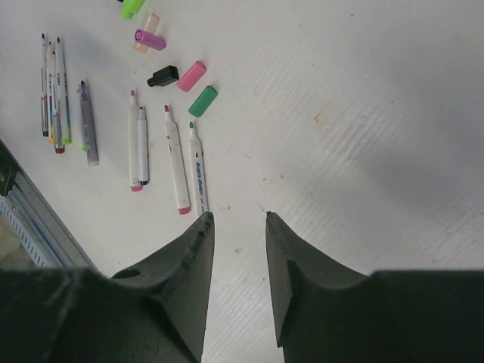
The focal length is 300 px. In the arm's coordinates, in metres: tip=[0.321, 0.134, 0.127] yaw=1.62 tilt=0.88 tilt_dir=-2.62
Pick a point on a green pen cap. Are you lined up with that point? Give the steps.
Green pen cap: pixel (209, 94)
Where the gripper would land if it went straight down: (305, 190)
Error right in the image ≈ -0.091 m
Error up in the image ≈ 0.084 m
Image right, in the arm's axes = (cos(yaw), sin(yaw)) = (cos(1.62), sin(1.62)) = (-0.049, 0.999)
Image up, in the arm's axes = (-sin(yaw), cos(yaw)) = (-0.999, -0.049)
Move = error right * image right + error up * image up = -0.091 * (-0.049, 0.999) + 0.084 * (-0.999, -0.049) = (-0.079, -0.095) m
New position = tip + move = (0.321, 0.134) + (-0.079, -0.095) = (0.242, 0.039) m
Length of the move = sqrt((-0.079)^2 + (-0.095)^2) = 0.124 m
Lined up (within 0.02 m)? 0.124 >= 0.02, so no
